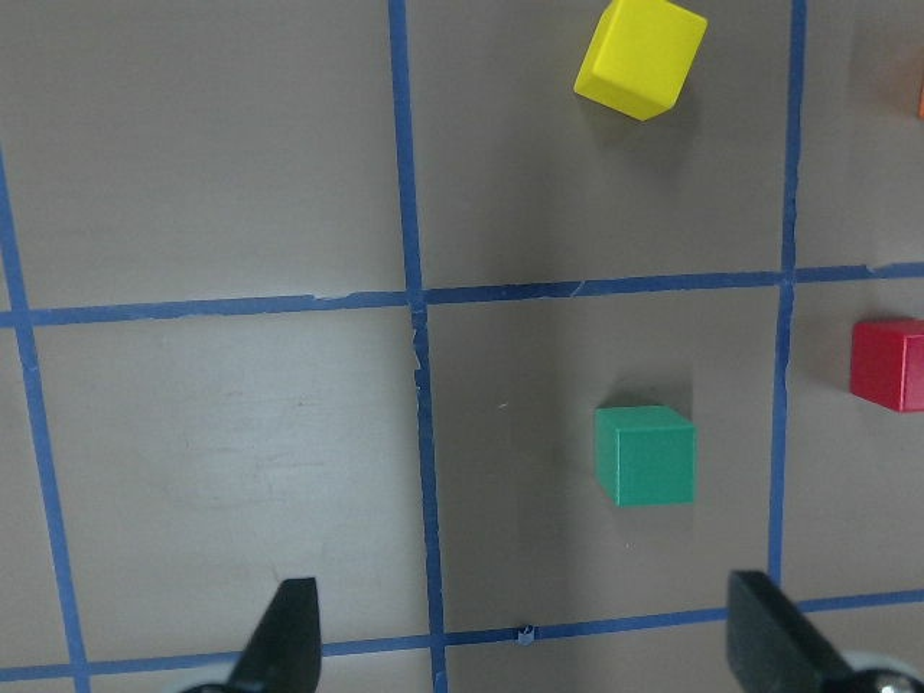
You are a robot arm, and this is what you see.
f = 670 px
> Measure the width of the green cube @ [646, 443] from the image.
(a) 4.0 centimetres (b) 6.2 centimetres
(b) 6.2 centimetres
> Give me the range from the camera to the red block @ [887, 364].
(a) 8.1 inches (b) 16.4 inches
(b) 16.4 inches
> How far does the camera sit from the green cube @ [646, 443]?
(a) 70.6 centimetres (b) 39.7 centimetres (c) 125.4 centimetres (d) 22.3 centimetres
(b) 39.7 centimetres
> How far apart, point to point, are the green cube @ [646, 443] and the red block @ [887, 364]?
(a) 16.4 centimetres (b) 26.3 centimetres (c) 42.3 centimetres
(a) 16.4 centimetres
